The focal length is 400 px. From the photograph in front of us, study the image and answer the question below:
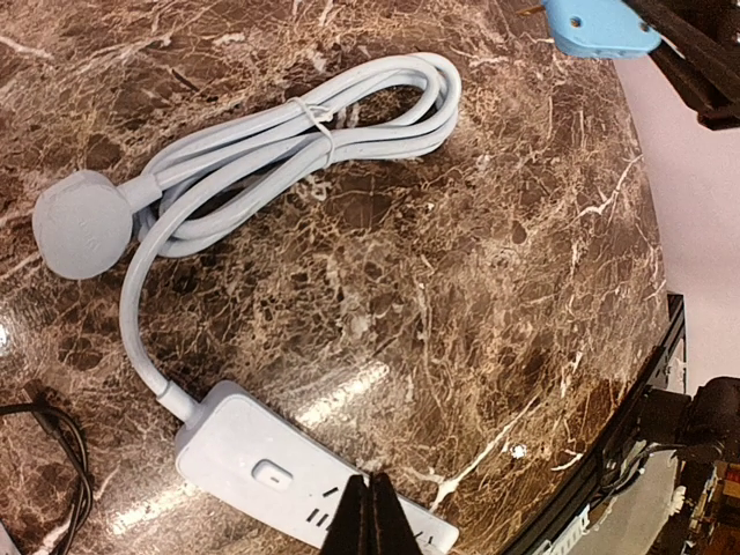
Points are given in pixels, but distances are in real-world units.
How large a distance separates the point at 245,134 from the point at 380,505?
0.139 meters

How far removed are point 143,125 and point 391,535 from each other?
0.563 ft

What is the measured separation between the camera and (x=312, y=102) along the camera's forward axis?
6.19 inches

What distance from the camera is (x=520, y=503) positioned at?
0.905ft

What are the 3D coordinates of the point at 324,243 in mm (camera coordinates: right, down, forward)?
(-17, -17, 188)

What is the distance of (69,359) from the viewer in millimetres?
133

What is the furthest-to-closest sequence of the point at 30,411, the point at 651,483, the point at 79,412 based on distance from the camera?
1. the point at 651,483
2. the point at 79,412
3. the point at 30,411

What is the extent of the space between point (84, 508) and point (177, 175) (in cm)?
15.1

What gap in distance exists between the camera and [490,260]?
9.56 inches

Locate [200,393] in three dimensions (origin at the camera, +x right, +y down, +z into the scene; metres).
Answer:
(-0.070, 0.051, 0.160)

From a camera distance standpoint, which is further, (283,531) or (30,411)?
(283,531)

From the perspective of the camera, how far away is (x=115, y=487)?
13.9 centimetres

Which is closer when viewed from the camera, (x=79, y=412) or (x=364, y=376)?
(x=79, y=412)

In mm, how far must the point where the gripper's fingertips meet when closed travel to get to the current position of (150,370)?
94

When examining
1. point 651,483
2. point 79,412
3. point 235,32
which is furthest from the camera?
point 651,483

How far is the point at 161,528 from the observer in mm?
149

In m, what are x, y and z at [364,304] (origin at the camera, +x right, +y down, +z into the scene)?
(0.002, 0.013, 0.199)

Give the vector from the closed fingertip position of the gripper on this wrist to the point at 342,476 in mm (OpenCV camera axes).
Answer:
(-10, 35, 72)

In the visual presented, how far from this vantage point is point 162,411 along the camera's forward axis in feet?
0.499

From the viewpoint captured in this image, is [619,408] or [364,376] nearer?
[364,376]

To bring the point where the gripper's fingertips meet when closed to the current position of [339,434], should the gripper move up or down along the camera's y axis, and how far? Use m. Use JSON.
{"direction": "down", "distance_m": 0.026}

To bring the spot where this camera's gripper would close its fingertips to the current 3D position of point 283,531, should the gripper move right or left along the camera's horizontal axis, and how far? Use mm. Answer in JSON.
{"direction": "left", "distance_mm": 37}

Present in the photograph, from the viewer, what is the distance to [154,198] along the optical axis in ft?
0.421

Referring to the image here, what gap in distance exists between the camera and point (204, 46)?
6.08 inches

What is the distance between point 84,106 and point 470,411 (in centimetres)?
26.9

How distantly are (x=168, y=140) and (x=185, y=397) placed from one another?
0.353ft

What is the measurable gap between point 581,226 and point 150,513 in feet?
1.179
